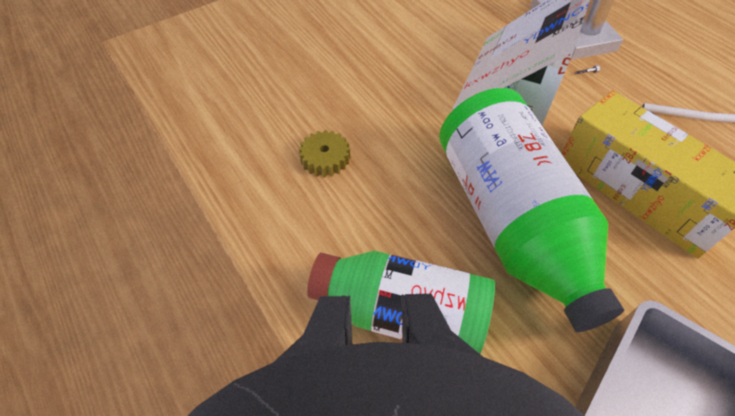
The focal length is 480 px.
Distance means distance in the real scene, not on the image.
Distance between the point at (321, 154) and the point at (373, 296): 15 cm
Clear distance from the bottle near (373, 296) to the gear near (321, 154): 8 cm
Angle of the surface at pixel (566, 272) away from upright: 42°
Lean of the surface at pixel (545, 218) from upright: 65°
